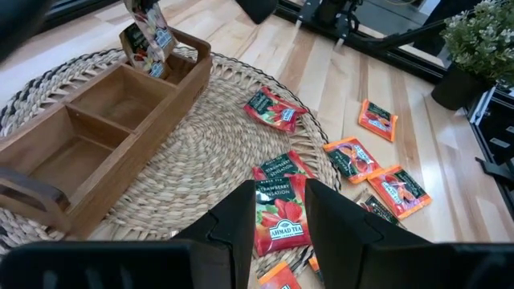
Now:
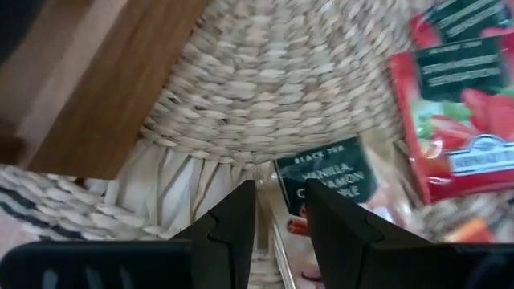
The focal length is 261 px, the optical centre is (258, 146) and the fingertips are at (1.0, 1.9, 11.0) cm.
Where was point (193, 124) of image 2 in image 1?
[137, 212]
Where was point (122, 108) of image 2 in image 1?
[105, 199]
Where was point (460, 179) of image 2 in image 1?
[274, 241]
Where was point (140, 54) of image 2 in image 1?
[120, 175]
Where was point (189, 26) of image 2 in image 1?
[143, 165]
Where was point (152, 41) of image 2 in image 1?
[127, 170]
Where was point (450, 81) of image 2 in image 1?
[269, 195]
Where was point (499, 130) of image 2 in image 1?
[290, 217]
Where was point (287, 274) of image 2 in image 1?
out of view
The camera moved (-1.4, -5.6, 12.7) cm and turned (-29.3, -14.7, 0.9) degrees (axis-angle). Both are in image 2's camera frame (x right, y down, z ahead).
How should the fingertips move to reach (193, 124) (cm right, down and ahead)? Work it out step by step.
Same point in image 1: (137, 212)
Lens distortion: small
With the camera's turn undone = (137, 212) rotated by (29.3, 14.7, -0.9) degrees = (212, 76)
Shift in y = 76 - 124 = -48 px
Pixels from centre = 76 - 146 = -70 px
Depth = (focal length × move down - pixels from centre × move ahead) / shift = (261 × (-5.6) - (-70) × 12.7) / (-48) = (-1461.6 - (-889)) / (-48) = -572.6 / (-48) = 11.9 cm
Right of the camera = (x - centre x) × depth / focal length = (193 - 258) × 11.9 / 261 = -3.0 cm
Down from the camera = (y - centre y) × depth / focal length = (124 - 146) × 11.9 / 261 = -1.0 cm
From the fingertips = (right, down, depth) - fingertips = (-3.0, -1.0, 11.9) - (1.0, 1.9, 11.0) = (-4.0, -2.9, 0.9) cm
If I closed now, would that point be between the fingertips? no
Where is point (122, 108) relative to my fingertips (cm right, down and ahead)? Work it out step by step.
Same point in image 1: (105, 199)
Lens distortion: small
With the camera's turn undone = (105, 199) rotated by (29.3, 14.7, -0.9) degrees = (183, 65)
Shift in x = 183 - 122 = 61 px
Pixels from centre = 183 - 258 = -75 px
Depth = (focal length × move right - pixels from centre × move ahead) / shift = (261 × (-1.4) - (-75) × 12.7) / 61 = (-365.4 - (-952.5)) / 61 = 587.1 / 61 = 9.6 cm
Right of the camera = (x - centre x) × depth / focal length = (122 - 258) × 9.6 / 261 = -5.0 cm
Down from the camera = (y - centre y) × depth / focal length = (108 - 146) × 9.6 / 261 = -1.4 cm
From the fingertips = (right, down, depth) - fingertips = (-5.0, -1.4, 9.6) - (1.0, 1.9, 11.0) = (-6.0, -3.3, -1.4) cm
If I closed now, would that point be between the fingertips? no
